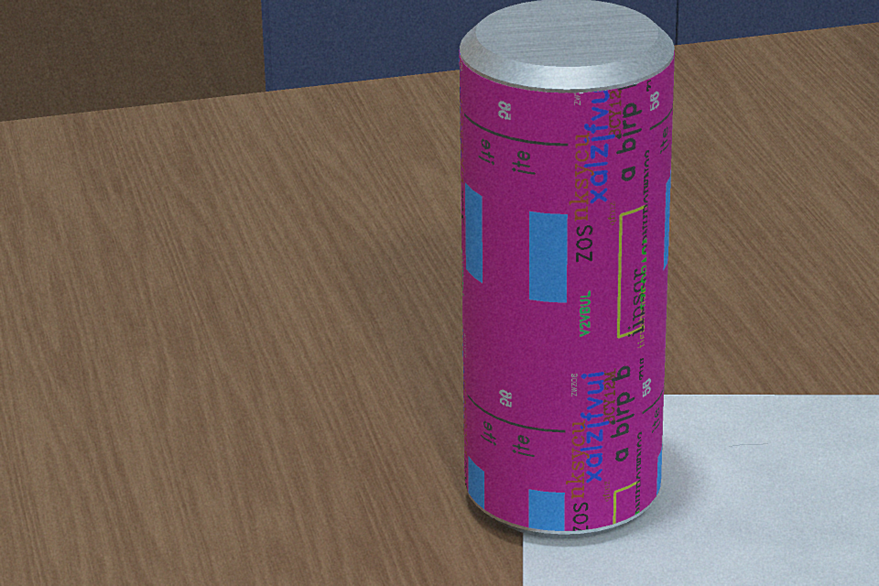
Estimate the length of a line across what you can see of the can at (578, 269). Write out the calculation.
Actual size ~ 5.2 cm
Edges: (461, 269), (667, 269)
Apparent size = 667 - 461 = 206 px
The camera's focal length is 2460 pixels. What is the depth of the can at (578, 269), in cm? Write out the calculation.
Distance = focal length * actual size / apparent size = 2460 * 5.2 / 206 = 62.1 cm
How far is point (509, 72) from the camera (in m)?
0.590
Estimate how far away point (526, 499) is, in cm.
64.1
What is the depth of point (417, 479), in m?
0.680
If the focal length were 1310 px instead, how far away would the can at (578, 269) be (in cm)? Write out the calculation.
Distance = focal length * actual size / apparent size = 1310 * 5.2 / 206 = 33.1 cm
